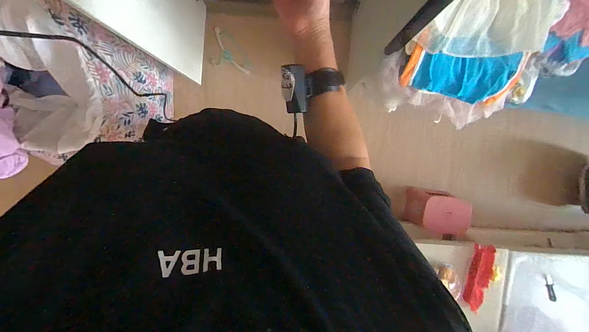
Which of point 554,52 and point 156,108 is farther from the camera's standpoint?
point 156,108

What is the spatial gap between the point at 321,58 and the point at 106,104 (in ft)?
2.772

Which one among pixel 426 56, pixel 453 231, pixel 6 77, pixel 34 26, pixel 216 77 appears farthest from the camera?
pixel 216 77

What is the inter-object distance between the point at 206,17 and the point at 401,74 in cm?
101.4

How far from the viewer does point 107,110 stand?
34.56 inches

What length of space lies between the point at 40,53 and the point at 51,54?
0.097ft

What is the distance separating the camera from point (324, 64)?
15.35 inches

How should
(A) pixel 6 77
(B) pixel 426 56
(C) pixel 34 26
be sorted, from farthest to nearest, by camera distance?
(A) pixel 6 77 > (C) pixel 34 26 > (B) pixel 426 56

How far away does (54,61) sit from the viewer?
2.828ft

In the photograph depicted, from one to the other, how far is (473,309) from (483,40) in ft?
3.165

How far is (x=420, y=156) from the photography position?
4.606 feet

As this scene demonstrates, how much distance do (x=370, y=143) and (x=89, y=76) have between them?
4.329 ft

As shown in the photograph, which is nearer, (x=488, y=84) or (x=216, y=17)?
(x=488, y=84)

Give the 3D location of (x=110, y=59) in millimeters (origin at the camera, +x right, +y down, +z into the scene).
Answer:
(-660, -381, 897)

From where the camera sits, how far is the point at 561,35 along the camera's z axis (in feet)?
2.580

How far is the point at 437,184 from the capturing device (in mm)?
1474

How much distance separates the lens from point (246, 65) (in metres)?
1.294

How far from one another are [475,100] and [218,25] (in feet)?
3.816

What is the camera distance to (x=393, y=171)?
1529mm

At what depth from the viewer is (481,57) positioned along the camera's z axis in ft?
2.223

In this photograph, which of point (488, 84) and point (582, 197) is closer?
point (488, 84)

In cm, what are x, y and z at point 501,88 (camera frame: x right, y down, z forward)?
(59.4, -22.4, 71.9)

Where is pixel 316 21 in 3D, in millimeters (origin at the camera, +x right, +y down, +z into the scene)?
(33, -215, 371)
